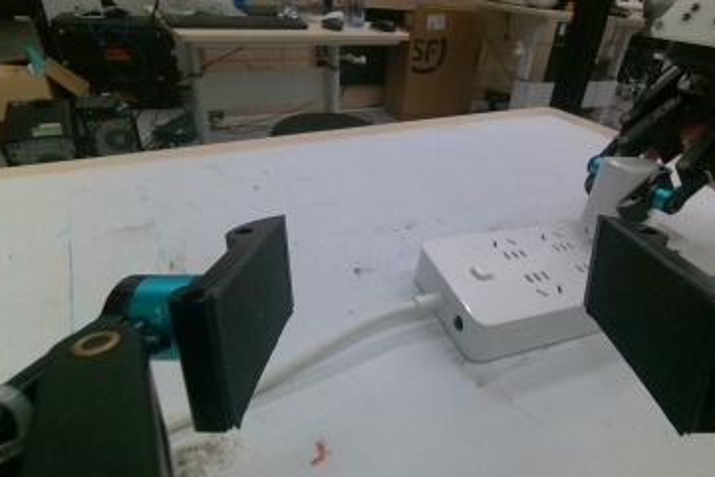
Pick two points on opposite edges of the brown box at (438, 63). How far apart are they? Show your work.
Actual span ≈ 58.3 cm
Edges: (388, 59), (477, 67)
Span in the image = √((477 − 388)² + (67 − 59)²) = 89 px
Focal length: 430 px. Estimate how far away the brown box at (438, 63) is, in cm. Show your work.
Depth = focal length × actual span / span in the image = 430 × 58.3 / 89 = 281.7 cm
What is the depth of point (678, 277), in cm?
7.7
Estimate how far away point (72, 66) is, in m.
2.18
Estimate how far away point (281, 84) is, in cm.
185.0
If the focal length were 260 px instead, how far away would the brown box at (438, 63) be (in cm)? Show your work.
Depth = focal length × actual span / span in the image = 260 × 58.3 / 89 = 170.3 cm
